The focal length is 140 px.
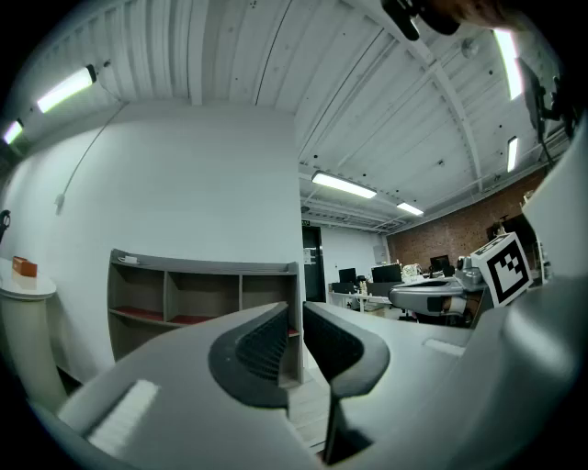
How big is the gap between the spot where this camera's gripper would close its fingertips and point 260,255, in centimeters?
62.2

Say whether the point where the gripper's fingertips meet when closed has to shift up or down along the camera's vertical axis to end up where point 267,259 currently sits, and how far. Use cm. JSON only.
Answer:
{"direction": "down", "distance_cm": 7.8}

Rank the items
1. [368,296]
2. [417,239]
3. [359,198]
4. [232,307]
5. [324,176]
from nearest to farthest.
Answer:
[232,307] < [324,176] < [368,296] < [359,198] < [417,239]

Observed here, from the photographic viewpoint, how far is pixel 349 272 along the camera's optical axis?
10.110 feet

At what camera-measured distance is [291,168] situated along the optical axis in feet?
3.174

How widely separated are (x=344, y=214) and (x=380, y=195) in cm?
124.7

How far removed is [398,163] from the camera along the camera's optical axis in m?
1.875

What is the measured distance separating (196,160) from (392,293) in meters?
1.096

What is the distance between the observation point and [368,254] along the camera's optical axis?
447.3 cm

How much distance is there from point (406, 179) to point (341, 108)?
203.6 cm

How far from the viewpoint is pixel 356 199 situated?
2.977m

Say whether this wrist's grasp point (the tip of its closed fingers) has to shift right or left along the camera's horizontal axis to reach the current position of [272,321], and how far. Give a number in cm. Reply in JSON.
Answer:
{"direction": "left", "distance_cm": 2.2}

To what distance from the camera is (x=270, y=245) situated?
2.423 feet

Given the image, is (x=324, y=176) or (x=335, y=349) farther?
(x=324, y=176)

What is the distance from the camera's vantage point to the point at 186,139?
0.721m

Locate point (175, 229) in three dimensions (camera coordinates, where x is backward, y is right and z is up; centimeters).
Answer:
(-57.3, -60.2, 2.7)

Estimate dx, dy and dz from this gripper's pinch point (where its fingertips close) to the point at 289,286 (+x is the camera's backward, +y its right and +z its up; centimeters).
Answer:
(-55.3, -2.9, -20.9)

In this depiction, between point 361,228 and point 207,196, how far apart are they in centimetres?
444.8

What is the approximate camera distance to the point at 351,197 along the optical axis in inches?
114.41

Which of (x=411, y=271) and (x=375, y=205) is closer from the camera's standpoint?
(x=411, y=271)

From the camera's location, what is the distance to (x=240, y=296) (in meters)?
0.492

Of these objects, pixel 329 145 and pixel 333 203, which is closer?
pixel 329 145

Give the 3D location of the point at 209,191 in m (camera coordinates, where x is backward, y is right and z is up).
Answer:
(-0.696, -0.482, 0.244)

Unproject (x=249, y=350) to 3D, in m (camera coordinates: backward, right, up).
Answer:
(-0.060, -0.024, -0.063)

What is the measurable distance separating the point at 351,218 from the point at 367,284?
2.203m

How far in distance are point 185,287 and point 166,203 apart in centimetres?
46.1

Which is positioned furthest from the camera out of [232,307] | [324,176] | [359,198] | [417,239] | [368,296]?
[417,239]
